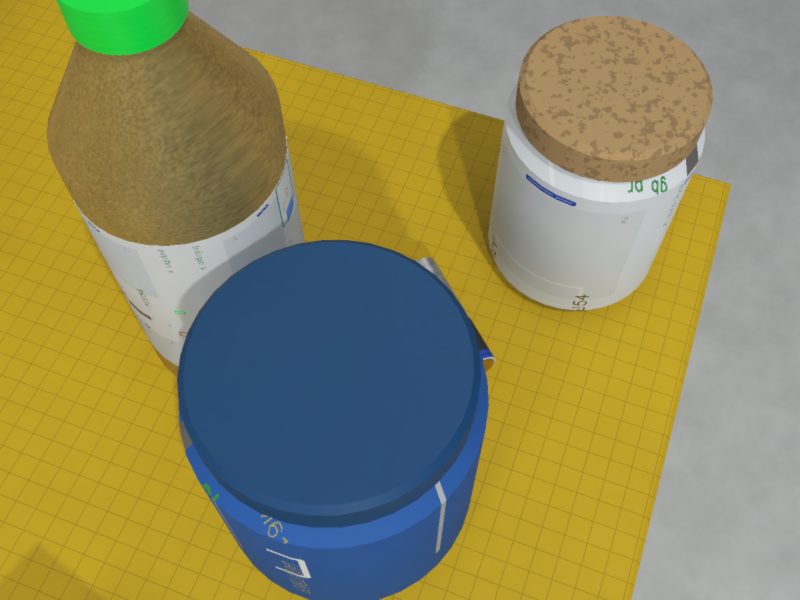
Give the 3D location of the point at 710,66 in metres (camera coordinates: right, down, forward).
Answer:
(0.474, -0.356, 1.374)

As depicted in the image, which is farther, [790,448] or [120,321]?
[790,448]

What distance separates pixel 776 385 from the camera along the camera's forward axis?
1.11m

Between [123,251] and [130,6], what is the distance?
8.1 cm

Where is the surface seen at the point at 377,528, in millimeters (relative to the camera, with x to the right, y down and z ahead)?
(-6, 60, 235)

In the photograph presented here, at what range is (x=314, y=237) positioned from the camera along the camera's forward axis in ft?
1.24

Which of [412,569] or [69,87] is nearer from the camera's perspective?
[69,87]

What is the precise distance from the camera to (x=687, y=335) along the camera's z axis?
35.4 cm

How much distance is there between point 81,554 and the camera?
1.027 ft

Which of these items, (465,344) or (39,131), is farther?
(39,131)

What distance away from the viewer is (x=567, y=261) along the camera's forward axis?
1.065 ft

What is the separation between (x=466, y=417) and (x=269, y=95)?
10.6 cm

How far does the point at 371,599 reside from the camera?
11.68 inches

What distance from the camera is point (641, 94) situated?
287 mm

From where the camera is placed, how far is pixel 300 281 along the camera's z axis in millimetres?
252

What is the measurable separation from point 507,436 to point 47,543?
168 millimetres

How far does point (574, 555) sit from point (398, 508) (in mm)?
107

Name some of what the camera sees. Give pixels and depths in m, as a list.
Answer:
- jar (595, 159): 0.278 m
